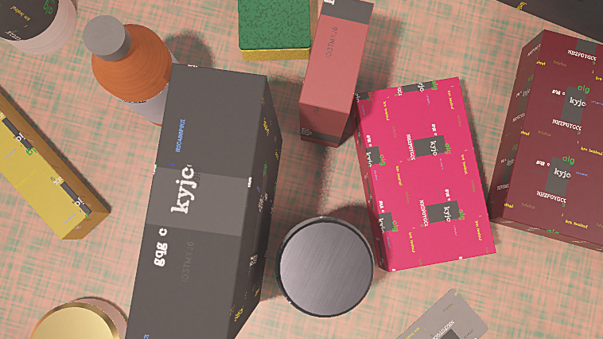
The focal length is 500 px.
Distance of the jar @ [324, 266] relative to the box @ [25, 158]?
approx 30.8 cm
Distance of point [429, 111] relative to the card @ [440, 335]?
approx 22.3 cm
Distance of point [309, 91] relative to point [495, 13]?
approx 28.5 cm
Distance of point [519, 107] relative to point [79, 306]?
approx 46.3 cm
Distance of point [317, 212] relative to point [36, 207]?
approx 26.6 cm
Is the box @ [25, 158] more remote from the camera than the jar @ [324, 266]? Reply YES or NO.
YES
